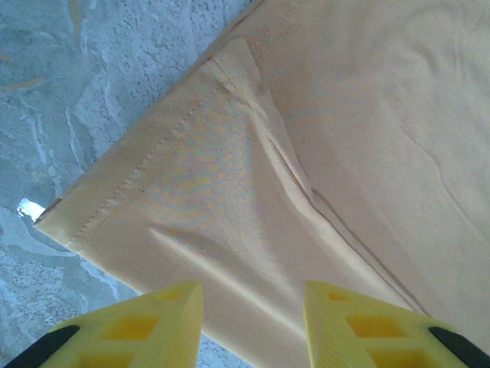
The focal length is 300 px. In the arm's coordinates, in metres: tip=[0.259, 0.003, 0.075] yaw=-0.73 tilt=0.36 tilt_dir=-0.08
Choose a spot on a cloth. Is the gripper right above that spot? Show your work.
Cloth: pixel (230, 231)
Where the gripper would land: (217, 227)
Gap right in the picture ≈ 0.007 m
Gap up in the picture ≈ -0.003 m
Picture right, in the arm's axes = (cos(yaw), sin(yaw)) = (cos(-0.73), sin(-0.73)) = (0.745, -0.667)
Picture up, in the arm's axes = (-sin(yaw), cos(yaw)) = (0.667, 0.745)
Move = gap right * picture right + gap up * picture up = 0.007 * (0.745, -0.667) + (-0.003) * (0.667, 0.745) = (0.003, -0.007) m
Target = tip + move = (0.259, 0.003) + (0.003, -0.007) = (0.262, -0.004) m
Distance to move = sqrt(0.003^2 + (-0.007)^2) = 0.008 m
Lined up (within 0.02 m)? 0.008 < 0.02, so yes
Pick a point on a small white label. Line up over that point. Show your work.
Small white label: pixel (29, 208)
Where the gripper would land: (217, 227)
Gap right in the picture ≈ -0.080 m
Gap up in the picture ≈ 0.017 m
Picture right, in the arm's axes = (cos(yaw), sin(yaw)) = (cos(-0.73), sin(-0.73)) = (0.745, -0.667)
Picture up, in the arm's axes = (-sin(yaw), cos(yaw)) = (0.667, 0.745)
Move = gap right * picture right + gap up * picture up = -0.080 * (0.745, -0.667) + 0.017 * (0.667, 0.745) = (-0.048, 0.066) m
Target = tip + move = (0.259, 0.003) + (-0.048, 0.066) = (0.211, 0.069) m
Distance to move = sqrt((-0.048)^2 + 0.066^2) = 0.082 m
Lined up to begin with (within 0.02 m)? 0.082 >= 0.02, so no
